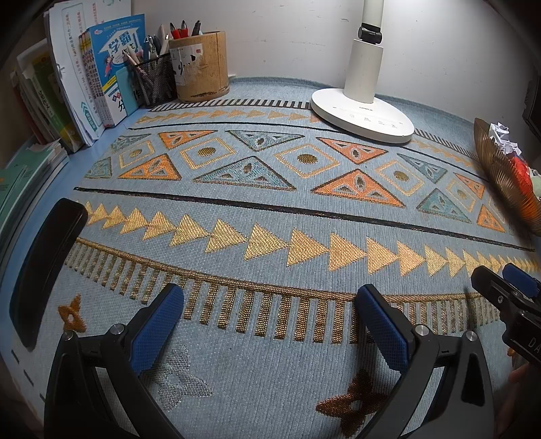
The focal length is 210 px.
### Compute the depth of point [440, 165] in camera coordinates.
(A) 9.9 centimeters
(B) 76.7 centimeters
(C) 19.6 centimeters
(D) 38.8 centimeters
C

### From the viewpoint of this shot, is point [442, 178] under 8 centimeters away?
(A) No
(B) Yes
A

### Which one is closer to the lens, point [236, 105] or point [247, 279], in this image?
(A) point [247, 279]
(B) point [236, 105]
A

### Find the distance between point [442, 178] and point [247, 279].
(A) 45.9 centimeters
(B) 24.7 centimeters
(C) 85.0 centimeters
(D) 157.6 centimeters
B

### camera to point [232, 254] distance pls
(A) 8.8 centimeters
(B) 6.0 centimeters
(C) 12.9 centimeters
C

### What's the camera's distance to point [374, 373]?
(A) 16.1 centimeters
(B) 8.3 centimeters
B

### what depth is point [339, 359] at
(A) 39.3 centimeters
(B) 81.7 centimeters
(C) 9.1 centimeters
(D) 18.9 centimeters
C

